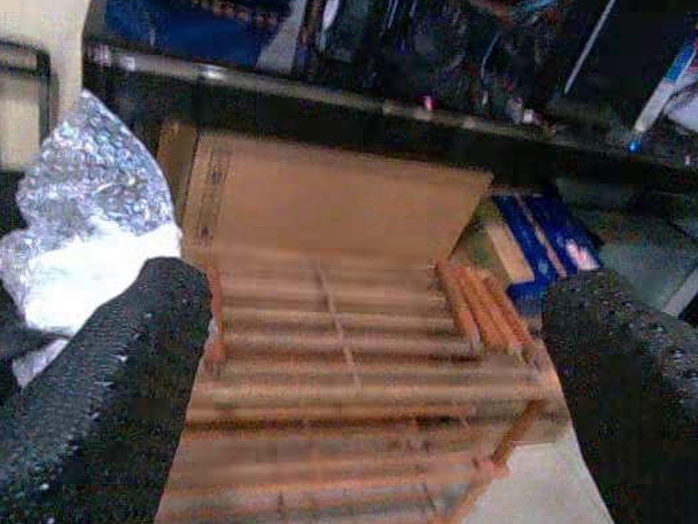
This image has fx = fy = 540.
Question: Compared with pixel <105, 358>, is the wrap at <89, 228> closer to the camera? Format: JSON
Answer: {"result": false}

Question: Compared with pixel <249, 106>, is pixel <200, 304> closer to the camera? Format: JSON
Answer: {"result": true}

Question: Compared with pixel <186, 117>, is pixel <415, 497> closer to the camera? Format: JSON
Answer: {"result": false}

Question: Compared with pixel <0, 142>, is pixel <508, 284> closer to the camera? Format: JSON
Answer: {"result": true}

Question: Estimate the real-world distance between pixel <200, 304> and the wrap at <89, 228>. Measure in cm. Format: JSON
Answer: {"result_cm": 18.6}

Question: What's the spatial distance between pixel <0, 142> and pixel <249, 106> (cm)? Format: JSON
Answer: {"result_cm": 86.2}

